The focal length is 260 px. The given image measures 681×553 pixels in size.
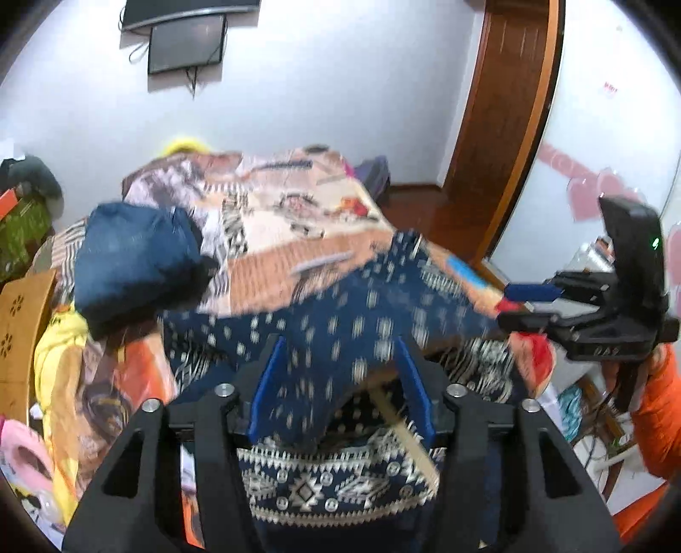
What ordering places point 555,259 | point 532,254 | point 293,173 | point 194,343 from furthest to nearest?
point 532,254 → point 555,259 → point 293,173 → point 194,343

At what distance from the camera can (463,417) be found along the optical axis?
64mm

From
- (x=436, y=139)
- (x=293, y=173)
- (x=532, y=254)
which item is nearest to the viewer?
(x=293, y=173)

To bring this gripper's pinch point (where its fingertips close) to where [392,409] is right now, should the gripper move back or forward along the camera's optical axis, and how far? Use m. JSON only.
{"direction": "forward", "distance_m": 0.117}

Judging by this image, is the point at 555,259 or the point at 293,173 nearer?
the point at 293,173

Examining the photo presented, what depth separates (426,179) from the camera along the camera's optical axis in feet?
7.234

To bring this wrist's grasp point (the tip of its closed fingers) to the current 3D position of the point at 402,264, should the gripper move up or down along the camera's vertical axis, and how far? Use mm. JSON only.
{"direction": "up", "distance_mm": 50}

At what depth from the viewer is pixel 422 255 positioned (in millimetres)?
420

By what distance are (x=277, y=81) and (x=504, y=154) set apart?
1.649 meters

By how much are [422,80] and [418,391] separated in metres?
2.114

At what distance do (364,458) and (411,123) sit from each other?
6.857ft

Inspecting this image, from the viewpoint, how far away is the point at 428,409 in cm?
7.3

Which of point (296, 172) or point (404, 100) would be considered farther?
point (404, 100)

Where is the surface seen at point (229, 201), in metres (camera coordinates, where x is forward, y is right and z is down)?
(0.621, -0.293, -0.191)

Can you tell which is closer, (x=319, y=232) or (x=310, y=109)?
(x=319, y=232)

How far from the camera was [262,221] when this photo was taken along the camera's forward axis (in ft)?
1.539

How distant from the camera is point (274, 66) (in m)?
1.060

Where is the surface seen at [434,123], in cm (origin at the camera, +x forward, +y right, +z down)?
(180.2, 76.5, -124.6)

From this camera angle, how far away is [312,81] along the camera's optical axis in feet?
3.986

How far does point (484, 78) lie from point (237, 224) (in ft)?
7.282

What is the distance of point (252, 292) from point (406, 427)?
11.35 inches

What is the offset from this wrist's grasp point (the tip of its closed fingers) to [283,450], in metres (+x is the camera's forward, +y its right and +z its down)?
(0.083, -0.058, 0.141)

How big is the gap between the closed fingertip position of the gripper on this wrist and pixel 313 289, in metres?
0.270

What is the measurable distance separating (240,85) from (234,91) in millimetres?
47

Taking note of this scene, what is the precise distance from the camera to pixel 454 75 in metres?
1.529

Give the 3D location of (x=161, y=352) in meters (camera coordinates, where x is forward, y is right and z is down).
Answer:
(0.331, -0.287, 0.125)

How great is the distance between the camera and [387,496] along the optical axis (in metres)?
0.172
